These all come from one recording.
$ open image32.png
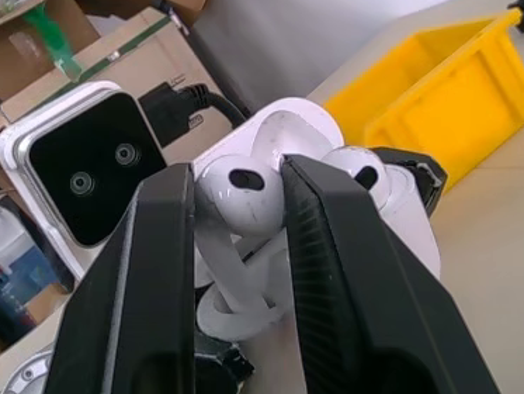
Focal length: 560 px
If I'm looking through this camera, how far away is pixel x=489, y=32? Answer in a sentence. The range from the camera to pixel x=489, y=32 is 398 mm.
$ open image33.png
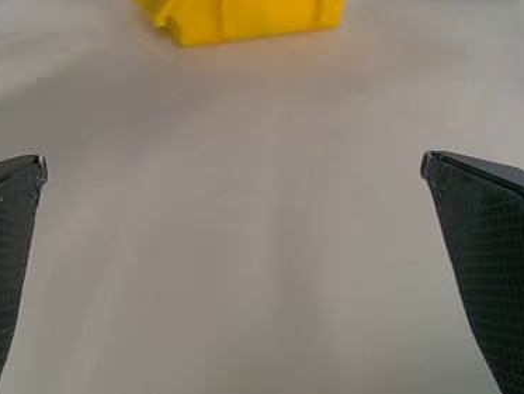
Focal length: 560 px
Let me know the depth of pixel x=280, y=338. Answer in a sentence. The distance between the lens and pixel x=280, y=338 is 212 mm.
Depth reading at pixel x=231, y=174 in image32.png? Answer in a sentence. The camera is separated from pixel x=231, y=174 in image32.png by 96 mm.
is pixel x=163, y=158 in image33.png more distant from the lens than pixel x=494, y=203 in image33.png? yes
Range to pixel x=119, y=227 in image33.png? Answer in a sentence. From the lens, pixel x=119, y=227 in image33.png is about 247 mm away.
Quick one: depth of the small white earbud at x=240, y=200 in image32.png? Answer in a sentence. From where the picture was taken, the small white earbud at x=240, y=200 in image32.png is about 94 mm away.
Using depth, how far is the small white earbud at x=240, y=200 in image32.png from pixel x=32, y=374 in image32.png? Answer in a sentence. Measured point to point, the small white earbud at x=240, y=200 in image32.png and pixel x=32, y=374 in image32.png are 205 mm apart.
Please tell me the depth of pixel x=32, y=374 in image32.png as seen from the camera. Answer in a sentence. From where the picture was taken, pixel x=32, y=374 in image32.png is about 253 mm away.
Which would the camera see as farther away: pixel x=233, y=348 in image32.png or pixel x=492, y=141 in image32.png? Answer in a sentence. Seen from the camera, of pixel x=233, y=348 in image32.png and pixel x=492, y=141 in image32.png the further one is pixel x=492, y=141 in image32.png.
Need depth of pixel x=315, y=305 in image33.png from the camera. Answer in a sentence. The camera depth at pixel x=315, y=305 in image33.png is 225 mm.
